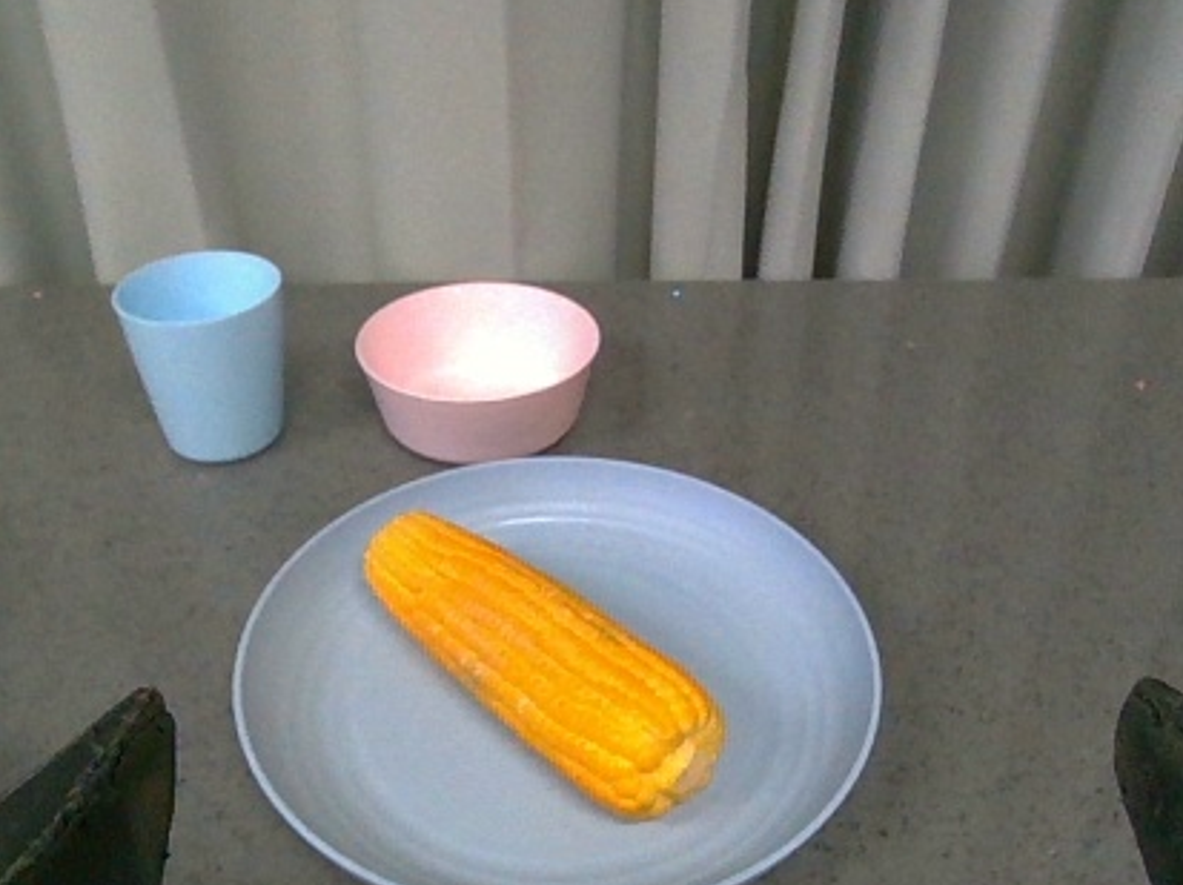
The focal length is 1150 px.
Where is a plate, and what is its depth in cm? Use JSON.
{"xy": [379, 760], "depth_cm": 38.4}
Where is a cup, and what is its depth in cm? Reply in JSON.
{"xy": [219, 419], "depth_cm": 52.9}
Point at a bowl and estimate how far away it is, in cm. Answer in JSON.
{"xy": [479, 368], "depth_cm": 60.6}
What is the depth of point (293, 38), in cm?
65.5
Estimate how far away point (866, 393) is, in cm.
59.8
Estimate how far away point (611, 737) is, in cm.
34.6
